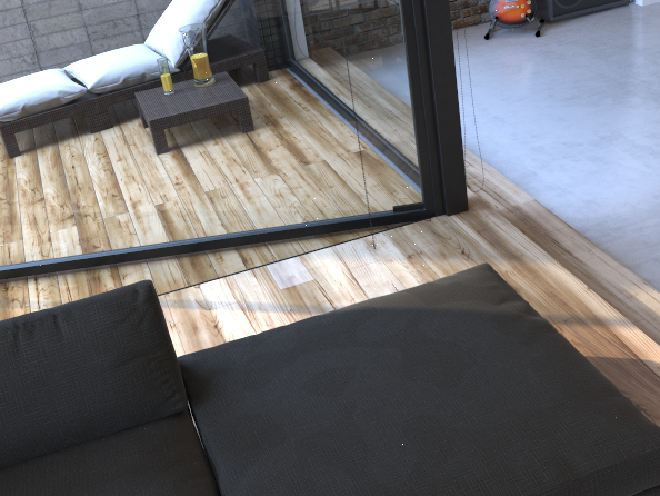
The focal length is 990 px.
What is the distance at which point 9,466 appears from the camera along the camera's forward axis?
2492 millimetres

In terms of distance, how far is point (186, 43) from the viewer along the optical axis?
12.6 ft

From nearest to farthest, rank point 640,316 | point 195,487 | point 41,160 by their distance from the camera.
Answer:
point 195,487, point 640,316, point 41,160

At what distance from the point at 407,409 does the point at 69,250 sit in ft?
7.43

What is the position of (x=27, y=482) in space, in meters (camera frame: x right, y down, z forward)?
(-0.73, 0.57, 2.41)

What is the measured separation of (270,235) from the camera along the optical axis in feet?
13.8

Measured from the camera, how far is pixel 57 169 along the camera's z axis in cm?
406

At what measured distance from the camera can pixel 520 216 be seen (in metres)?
4.26

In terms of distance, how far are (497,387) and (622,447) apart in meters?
0.35

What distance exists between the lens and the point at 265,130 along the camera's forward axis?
157 inches

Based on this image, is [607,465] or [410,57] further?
[410,57]

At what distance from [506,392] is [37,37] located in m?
2.39

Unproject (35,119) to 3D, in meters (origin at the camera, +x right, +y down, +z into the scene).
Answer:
(-1.17, -0.51, 3.96)

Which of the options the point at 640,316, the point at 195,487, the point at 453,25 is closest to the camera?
the point at 195,487

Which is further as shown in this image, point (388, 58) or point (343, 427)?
point (388, 58)

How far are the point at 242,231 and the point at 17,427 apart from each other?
1.88m

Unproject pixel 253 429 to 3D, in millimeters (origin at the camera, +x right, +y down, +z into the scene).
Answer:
(-189, 453, 2464)

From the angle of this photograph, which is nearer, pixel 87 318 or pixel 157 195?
pixel 87 318

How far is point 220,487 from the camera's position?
92.5 inches

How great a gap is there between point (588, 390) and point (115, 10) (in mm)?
2352

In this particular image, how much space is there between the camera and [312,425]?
2.43m

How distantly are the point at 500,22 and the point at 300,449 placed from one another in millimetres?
5081

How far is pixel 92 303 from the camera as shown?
250 cm
